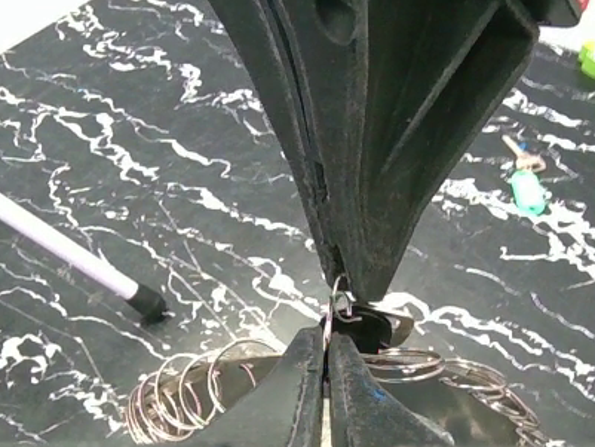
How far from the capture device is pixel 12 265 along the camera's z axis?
47.6cm

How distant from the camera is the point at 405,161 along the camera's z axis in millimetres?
146

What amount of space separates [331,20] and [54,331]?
1.282 ft

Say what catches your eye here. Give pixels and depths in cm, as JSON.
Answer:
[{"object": "green-headed key", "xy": [527, 192], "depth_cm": 49.4}]

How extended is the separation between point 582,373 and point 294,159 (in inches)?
13.18

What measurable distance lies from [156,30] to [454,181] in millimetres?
399

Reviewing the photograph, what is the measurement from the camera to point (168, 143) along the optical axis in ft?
1.855

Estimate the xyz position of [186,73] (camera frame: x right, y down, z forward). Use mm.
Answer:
(-117, -158, 639)

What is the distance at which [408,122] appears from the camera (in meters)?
0.135

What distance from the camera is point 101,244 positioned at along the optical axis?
19.12 inches

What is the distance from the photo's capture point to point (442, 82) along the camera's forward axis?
13.3cm

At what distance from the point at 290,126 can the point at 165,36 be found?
1.983ft

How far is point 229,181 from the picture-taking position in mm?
525

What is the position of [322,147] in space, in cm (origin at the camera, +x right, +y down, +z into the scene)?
(0.6, -1.6, 12.9)

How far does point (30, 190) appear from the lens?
20.97 inches

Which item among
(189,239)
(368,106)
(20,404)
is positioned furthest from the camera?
(189,239)

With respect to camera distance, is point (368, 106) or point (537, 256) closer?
point (368, 106)

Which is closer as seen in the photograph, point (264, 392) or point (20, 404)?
point (264, 392)
